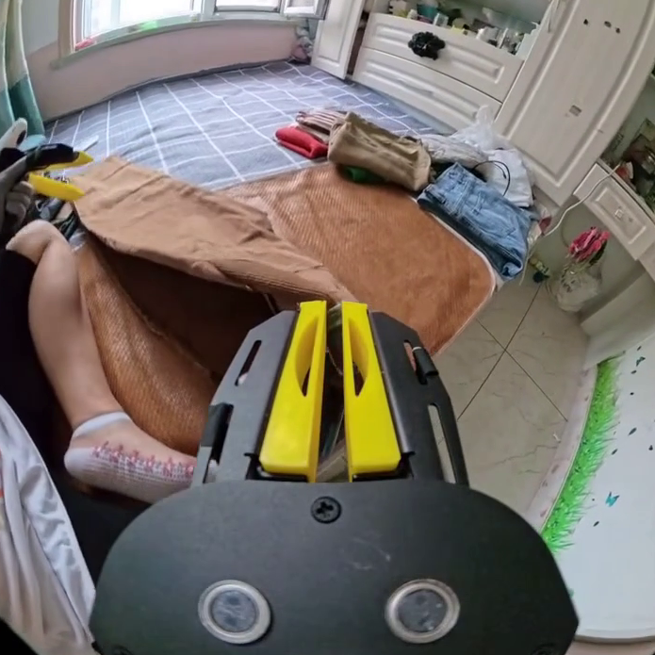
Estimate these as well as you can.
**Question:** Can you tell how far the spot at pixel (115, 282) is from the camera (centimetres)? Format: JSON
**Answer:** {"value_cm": 51.5}

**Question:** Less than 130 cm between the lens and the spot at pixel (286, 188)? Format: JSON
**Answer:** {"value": true}

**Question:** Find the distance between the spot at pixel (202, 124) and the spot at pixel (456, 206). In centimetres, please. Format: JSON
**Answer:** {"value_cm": 122.7}

